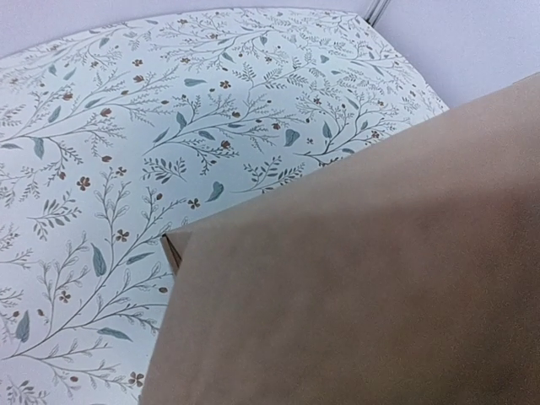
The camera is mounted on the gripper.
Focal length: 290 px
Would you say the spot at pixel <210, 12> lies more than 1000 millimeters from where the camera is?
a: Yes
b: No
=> b
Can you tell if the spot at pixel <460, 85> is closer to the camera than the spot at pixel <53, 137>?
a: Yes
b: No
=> b
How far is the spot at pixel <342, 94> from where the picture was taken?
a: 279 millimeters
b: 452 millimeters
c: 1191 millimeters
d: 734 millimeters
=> b
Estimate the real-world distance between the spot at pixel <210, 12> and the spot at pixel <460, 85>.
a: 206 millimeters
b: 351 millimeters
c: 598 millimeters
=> c
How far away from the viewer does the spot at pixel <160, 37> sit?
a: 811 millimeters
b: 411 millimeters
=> b
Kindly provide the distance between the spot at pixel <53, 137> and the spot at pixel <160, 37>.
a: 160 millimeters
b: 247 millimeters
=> b
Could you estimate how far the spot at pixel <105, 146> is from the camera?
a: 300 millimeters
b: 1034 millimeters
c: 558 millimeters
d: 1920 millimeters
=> a
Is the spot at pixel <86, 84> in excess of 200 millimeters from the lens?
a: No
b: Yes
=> b
